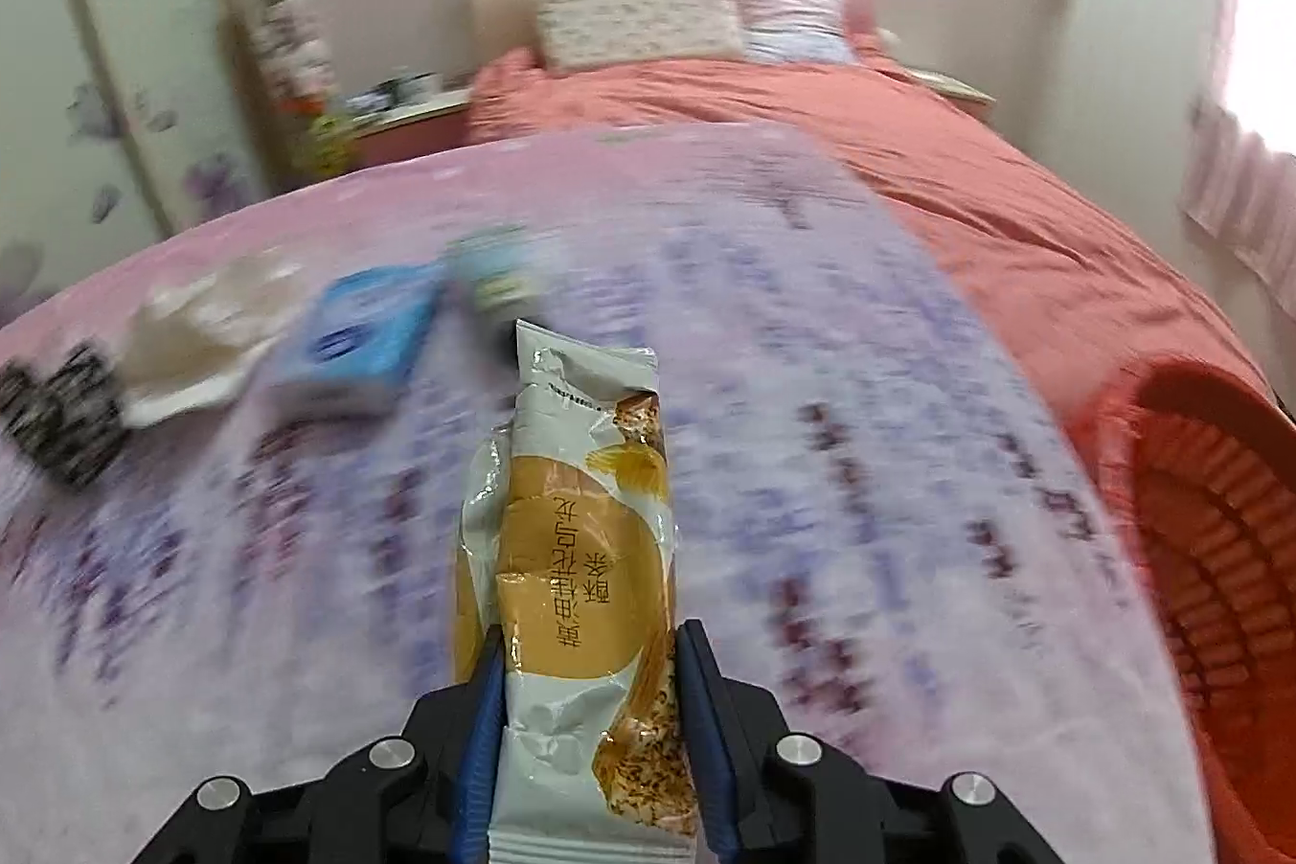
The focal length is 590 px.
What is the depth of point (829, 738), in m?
0.12
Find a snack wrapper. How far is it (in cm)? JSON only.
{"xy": [596, 794], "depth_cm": 8.9}
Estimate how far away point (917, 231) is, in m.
0.76
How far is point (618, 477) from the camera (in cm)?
13.2
